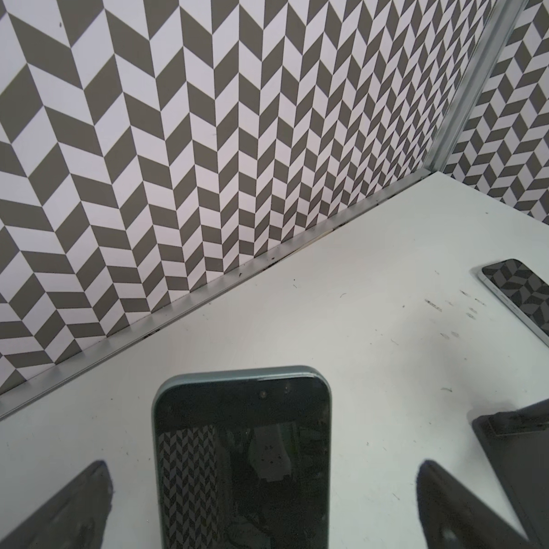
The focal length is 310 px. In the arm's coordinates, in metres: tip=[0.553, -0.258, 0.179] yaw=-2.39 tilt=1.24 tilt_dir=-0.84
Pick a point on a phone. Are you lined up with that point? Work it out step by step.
Phone: pixel (242, 456)
Spot straight below the gripper: (239, 545)
Gap right in the picture ≈ -0.001 m
Gap up in the picture ≈ 0.015 m
Picture right, in the arm's axes = (cos(yaw), sin(yaw)) = (cos(-2.39), sin(-2.39)) = (-0.731, -0.683)
Picture up, in the arm's axes = (-sin(yaw), cos(yaw)) = (0.683, -0.731)
Move = gap right * picture right + gap up * picture up = -0.001 * (-0.731, -0.683) + 0.015 * (0.683, -0.731) = (0.011, -0.010) m
Target = tip + move = (0.553, -0.258) + (0.011, -0.010) = (0.564, -0.268) m
Length of the move = sqrt(0.011^2 + (-0.010)^2) = 0.015 m
Lined up (within 0.02 m)? 0.015 < 0.02, so yes
